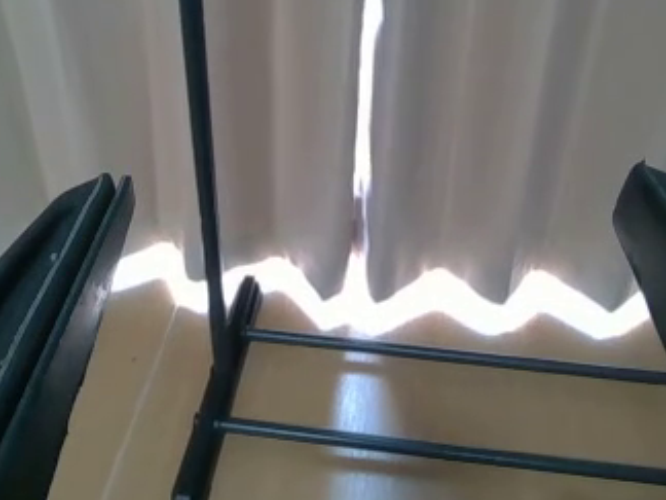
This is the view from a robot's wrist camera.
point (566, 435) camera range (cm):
87.8
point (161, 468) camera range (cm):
81.5
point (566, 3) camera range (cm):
70.7
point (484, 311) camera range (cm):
100.5
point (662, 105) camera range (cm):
78.1
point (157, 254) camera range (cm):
108.9
